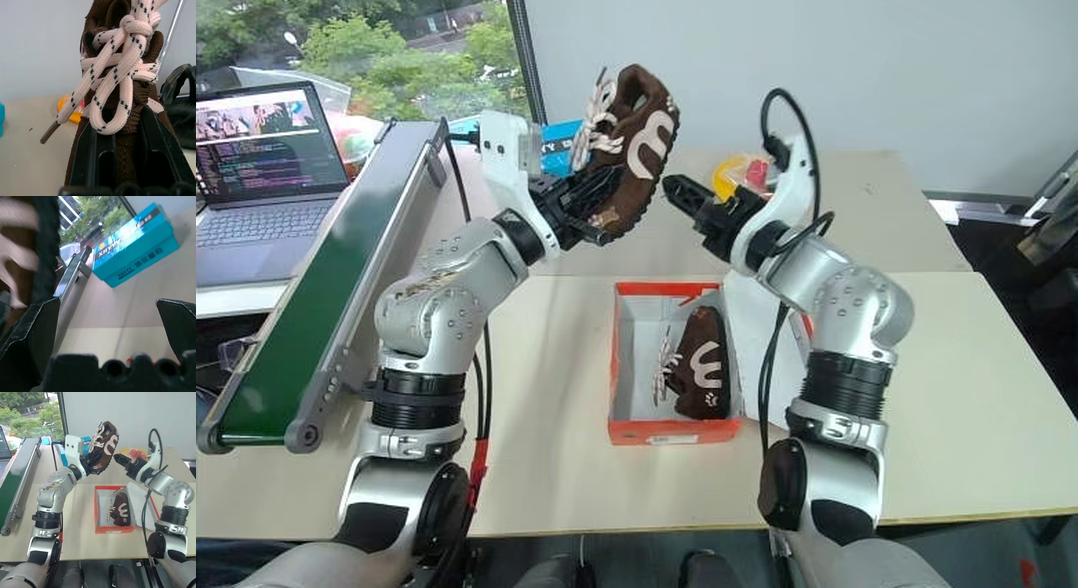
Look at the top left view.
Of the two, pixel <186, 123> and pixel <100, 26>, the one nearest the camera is pixel <100, 26>.
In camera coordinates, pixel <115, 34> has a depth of 7.0 cm.
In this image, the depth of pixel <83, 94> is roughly 7.1 cm.
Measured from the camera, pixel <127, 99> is 6.6 cm away.
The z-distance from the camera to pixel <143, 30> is 6.5 cm.
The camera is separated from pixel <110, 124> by 6.4 cm.
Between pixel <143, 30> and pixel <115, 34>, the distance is 1.2 cm.
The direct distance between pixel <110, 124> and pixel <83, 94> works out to 1.7 cm.
